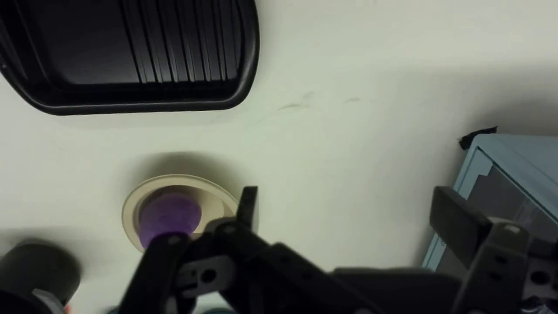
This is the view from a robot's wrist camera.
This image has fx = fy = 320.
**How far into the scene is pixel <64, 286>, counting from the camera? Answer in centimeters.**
45

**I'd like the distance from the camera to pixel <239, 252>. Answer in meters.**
0.10

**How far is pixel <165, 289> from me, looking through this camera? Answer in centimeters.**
9

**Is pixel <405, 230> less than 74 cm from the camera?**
yep

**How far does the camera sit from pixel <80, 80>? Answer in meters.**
0.34

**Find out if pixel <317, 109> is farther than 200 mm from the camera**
yep

